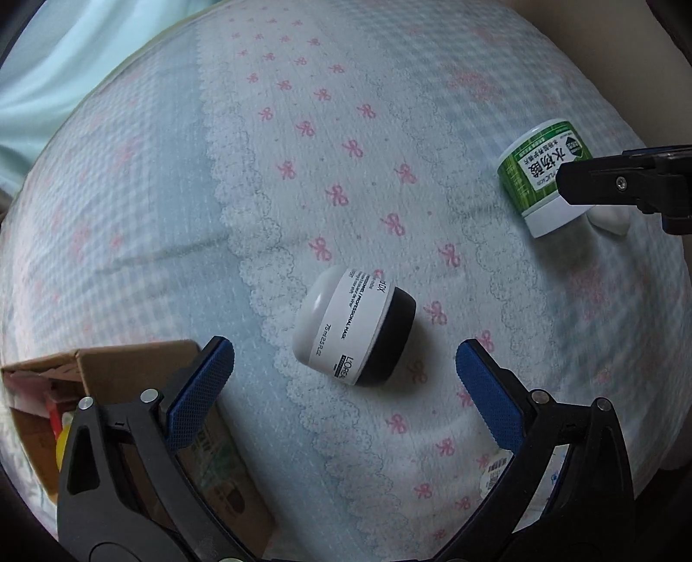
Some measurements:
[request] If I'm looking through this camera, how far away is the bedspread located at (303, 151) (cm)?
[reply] 17.4 centimeters
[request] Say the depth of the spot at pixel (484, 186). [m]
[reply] 0.162 meters
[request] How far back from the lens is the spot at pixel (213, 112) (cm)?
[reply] 19.0 centimeters
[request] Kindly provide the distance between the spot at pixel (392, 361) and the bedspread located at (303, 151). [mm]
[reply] 147 millimeters
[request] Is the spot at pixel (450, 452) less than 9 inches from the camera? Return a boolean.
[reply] true
